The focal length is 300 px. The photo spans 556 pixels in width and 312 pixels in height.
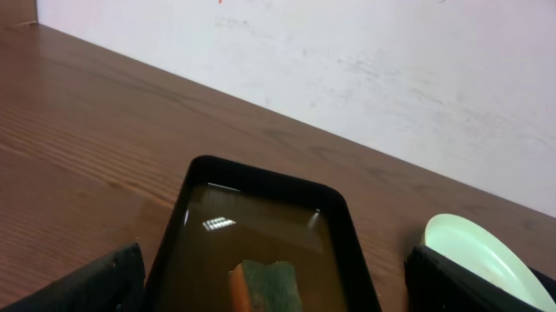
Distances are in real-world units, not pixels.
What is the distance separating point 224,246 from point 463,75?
52.0 cm

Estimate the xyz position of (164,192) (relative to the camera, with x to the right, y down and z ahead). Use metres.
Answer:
(-0.127, 0.041, 0.330)

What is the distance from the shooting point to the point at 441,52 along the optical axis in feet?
1.723

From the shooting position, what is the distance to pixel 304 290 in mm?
282

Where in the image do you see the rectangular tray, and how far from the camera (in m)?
(324,262), 0.320 m

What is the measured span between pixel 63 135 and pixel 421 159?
2.060 feet

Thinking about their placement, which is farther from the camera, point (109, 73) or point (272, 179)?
point (109, 73)

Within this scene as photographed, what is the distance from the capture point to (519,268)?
0.378m

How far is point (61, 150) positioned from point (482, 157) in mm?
724

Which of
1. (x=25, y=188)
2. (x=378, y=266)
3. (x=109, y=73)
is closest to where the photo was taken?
(x=25, y=188)

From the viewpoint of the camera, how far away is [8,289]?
0.673ft

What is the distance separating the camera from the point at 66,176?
0.303 m

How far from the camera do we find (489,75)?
0.534 m

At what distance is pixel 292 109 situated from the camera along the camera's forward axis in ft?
1.999

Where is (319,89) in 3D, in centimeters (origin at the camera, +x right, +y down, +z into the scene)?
(8.1, -13.1, 58.3)

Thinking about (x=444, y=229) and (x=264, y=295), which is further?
(x=444, y=229)

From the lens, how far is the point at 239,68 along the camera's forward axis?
58.2 centimetres

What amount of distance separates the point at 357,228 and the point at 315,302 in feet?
0.471
